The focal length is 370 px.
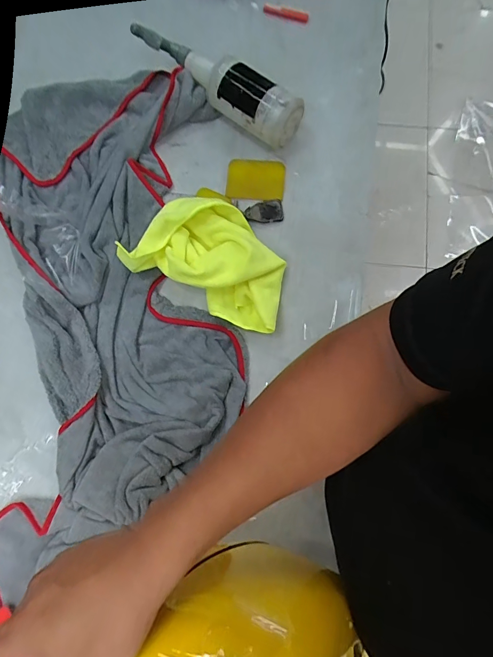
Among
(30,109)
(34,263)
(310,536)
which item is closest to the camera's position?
(310,536)

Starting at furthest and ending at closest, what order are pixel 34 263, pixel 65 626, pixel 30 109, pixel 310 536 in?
pixel 30 109
pixel 34 263
pixel 310 536
pixel 65 626

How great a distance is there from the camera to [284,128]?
642mm

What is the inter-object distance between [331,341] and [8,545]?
0.580 metres

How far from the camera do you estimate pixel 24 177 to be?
2.236 feet

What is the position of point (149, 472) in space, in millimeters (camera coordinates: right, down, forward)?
(-140, 206, 531)

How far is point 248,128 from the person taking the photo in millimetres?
669

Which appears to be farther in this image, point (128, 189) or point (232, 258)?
point (128, 189)

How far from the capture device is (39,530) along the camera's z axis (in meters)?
0.535

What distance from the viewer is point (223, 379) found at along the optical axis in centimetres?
57.7

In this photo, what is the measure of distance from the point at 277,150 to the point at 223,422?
0.480 meters

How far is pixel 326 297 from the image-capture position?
0.609 meters

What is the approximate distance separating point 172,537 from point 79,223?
1.841ft

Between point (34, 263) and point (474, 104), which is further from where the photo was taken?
point (474, 104)

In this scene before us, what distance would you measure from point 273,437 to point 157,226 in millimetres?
448

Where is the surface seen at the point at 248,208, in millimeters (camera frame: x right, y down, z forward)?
(3, -211, 648)

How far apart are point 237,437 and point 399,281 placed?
1.177m

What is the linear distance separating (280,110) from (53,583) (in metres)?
0.672

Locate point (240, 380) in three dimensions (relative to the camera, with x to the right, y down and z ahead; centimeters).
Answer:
(-0.9, 8.2, 58.3)

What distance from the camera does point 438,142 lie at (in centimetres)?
142.6

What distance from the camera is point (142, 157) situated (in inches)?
26.64

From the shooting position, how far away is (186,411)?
22.51 inches

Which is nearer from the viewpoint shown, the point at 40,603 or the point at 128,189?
the point at 40,603
